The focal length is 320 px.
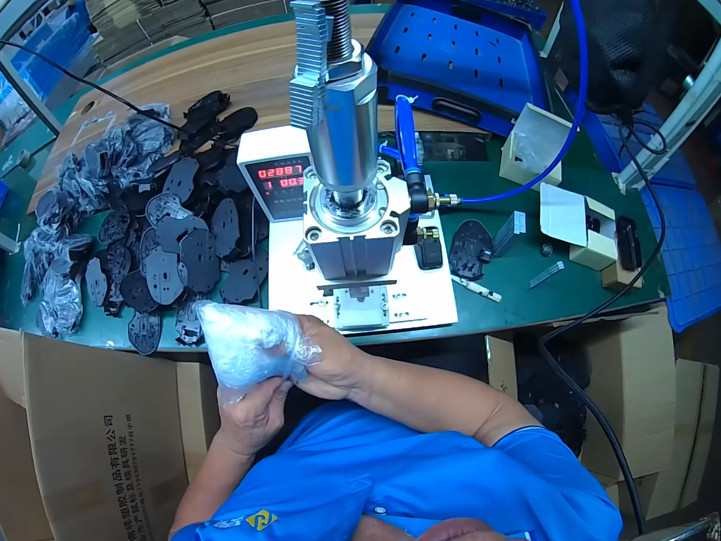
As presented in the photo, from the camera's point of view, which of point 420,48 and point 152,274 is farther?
point 420,48

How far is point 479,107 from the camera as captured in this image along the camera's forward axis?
0.562 m

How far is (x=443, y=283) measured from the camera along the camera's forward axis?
50.8 cm

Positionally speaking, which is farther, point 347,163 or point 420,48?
point 420,48

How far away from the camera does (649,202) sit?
0.628m

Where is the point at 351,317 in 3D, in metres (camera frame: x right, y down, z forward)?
(-0.013, 0.069, 0.471)

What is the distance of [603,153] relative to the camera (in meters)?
0.666

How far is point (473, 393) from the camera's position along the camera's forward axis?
1.233 ft

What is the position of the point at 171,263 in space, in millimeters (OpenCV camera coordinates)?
(-352, -15, 518)

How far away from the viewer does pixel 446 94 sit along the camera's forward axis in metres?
0.563

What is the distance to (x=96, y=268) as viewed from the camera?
1.788 feet

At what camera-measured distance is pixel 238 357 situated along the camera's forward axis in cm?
28.1

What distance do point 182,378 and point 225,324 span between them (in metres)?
0.481

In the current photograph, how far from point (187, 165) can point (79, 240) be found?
1.247 feet

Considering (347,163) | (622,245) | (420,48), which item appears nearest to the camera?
(347,163)

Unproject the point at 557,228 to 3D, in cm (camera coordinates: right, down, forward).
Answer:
(36.0, -7.8, 50.0)

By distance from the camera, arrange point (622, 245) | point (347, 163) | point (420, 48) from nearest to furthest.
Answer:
point (347, 163)
point (622, 245)
point (420, 48)

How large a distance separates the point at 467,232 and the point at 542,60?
607 mm

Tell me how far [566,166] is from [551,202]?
0.724 feet

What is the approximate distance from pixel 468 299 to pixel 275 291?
1.071 ft

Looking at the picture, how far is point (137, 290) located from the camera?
51.2 centimetres

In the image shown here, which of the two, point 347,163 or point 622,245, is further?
point 622,245

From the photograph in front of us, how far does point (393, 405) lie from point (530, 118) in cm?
56.8
